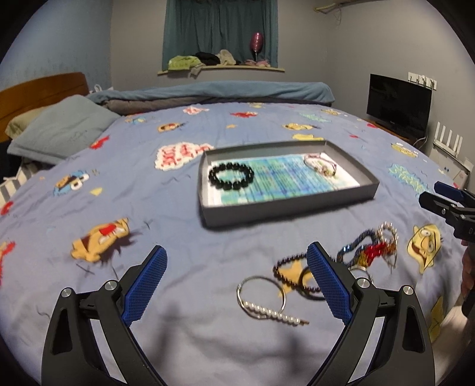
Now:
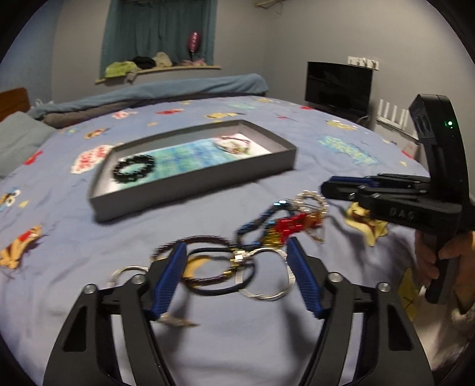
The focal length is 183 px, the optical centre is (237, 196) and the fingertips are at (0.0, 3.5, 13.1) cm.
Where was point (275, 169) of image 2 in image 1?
[360, 198]
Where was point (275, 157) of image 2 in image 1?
[363, 188]
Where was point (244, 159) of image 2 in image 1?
[341, 190]
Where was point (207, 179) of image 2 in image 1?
[313, 203]
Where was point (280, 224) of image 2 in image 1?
[368, 249]
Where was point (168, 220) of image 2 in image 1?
[281, 236]
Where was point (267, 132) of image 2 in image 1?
[351, 159]
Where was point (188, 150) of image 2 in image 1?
[281, 164]
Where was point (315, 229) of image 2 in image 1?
[389, 256]
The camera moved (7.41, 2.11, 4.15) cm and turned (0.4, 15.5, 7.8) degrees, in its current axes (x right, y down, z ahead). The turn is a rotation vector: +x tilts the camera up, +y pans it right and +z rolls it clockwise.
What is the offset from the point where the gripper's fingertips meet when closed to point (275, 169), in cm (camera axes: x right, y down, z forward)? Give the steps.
Same point in image 1: (360, 198)
Lens distortion: too large to triangulate
Depth by eye ≈ 25.9 cm
Right of the camera = (x − centre x) × depth / focal length = (275 − 237) × 25.9 / 183 = 5.4 cm
Down from the camera = (y − centre y) × depth / focal length = (169 − 196) × 25.9 / 183 = -3.8 cm
Offset = (right, down, depth) − fingertips = (5.4, -3.8, 25.9) − (0.0, 3.5, 13.1) = (5.4, -7.3, 12.8) cm
Between the fingers? no
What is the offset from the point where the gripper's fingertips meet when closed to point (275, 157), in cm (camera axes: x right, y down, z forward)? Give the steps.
Same point in image 1: (363, 188)
Lens distortion: too large to triangulate
Depth by eye ≈ 24.6 cm
Right of the camera ≈ 5.2 cm
Down from the camera ≈ -5.4 cm
Offset = (right, down, depth) − fingertips = (5.2, -5.4, 24.6) − (0.0, 3.5, 13.1) = (5.2, -8.9, 11.5) cm
Between the fingers? no
